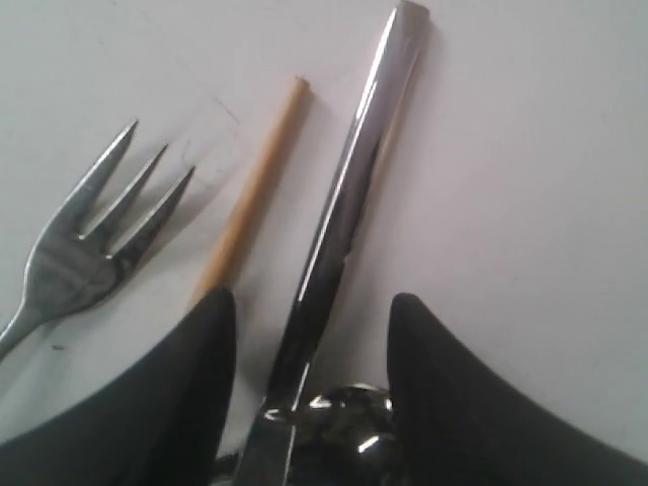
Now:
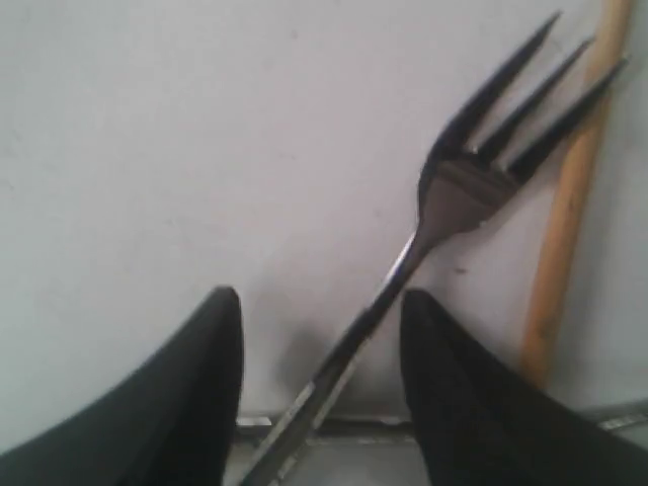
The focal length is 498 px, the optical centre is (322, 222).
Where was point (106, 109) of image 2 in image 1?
out of view
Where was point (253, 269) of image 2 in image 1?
out of view
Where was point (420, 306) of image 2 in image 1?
on the gripper
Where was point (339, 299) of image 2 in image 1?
out of view
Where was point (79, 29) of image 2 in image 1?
out of view
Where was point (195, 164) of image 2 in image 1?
out of view
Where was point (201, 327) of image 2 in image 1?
on the gripper
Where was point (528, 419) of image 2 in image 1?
on the gripper
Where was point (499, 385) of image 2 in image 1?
on the gripper
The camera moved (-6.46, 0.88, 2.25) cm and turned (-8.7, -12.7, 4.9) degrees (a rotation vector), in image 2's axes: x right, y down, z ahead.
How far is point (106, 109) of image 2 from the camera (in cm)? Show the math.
Match in image 1: out of view, so can't triangulate
Estimated depth ≈ 14.3 cm
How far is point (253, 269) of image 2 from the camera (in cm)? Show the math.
Match in image 1: out of view, so can't triangulate
Estimated depth ≈ 14.1 cm
